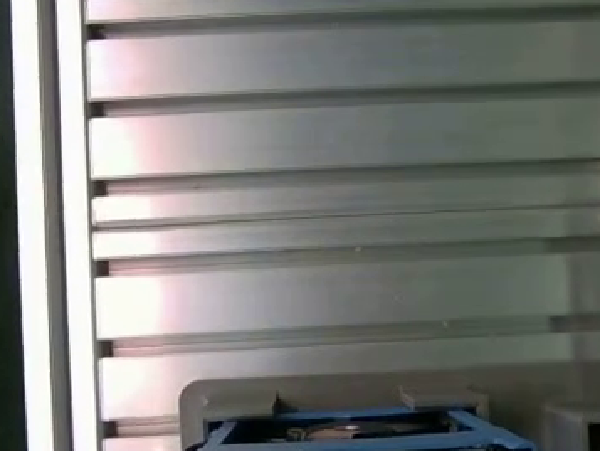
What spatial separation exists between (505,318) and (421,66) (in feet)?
0.440

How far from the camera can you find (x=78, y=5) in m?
0.350

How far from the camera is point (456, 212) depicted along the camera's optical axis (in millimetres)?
334

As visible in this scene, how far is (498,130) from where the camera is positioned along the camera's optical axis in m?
0.340

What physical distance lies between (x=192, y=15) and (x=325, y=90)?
0.252ft

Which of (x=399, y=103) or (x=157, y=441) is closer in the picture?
(x=157, y=441)

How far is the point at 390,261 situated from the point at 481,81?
103mm

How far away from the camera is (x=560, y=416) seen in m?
0.294

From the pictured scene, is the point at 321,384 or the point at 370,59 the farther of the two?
the point at 370,59

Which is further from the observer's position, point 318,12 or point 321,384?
point 318,12

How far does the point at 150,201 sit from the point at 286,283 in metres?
0.079

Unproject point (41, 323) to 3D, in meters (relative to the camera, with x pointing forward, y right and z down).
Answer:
(0.327, -0.127, 0.049)

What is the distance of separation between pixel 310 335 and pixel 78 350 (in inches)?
4.50

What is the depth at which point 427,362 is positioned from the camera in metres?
0.322

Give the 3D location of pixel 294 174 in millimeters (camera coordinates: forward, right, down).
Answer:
(338, -2, -25)

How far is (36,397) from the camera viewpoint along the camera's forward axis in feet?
1.056

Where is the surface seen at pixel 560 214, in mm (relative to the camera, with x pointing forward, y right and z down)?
(333, 132, -5)

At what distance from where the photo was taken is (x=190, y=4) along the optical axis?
1.150 ft

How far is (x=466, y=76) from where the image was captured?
34.4 cm

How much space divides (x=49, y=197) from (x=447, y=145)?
0.201 metres

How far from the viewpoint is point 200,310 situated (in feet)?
1.078
